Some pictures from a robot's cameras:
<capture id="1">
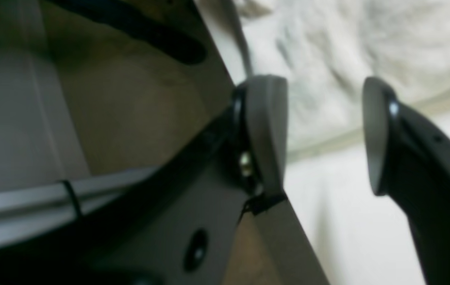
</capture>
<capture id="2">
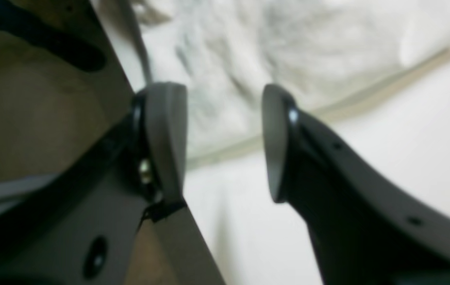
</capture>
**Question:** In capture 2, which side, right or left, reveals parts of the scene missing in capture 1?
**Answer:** right

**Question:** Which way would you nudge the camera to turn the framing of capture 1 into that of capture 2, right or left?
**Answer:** right

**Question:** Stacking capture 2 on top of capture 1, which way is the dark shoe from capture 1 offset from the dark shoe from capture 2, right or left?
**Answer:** right

